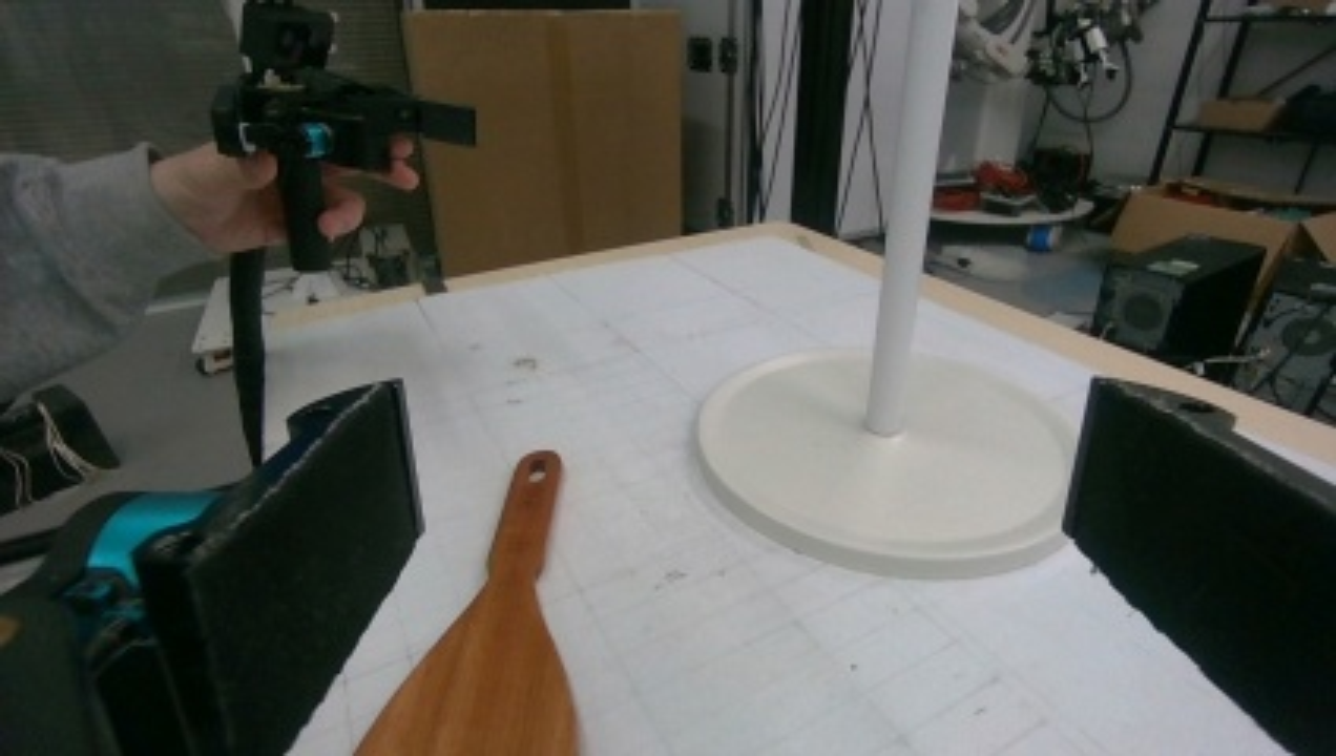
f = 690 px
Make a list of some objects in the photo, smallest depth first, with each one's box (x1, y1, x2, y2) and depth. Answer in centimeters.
1. wooden spatula: [356, 450, 577, 756], 24.6 cm
2. white round stand: [696, 350, 1074, 576], 33.4 cm
3. black computer tower: [1232, 258, 1336, 416], 140.6 cm
4. black computer tower: [1090, 236, 1267, 365], 144.8 cm
5. cardboard box: [403, 9, 684, 277], 192.7 cm
6. cardboard box: [1112, 180, 1336, 306], 233.0 cm
7. cardboard box: [1194, 98, 1286, 132], 250.2 cm
8. white round stand: [930, 198, 1093, 227], 276.2 cm

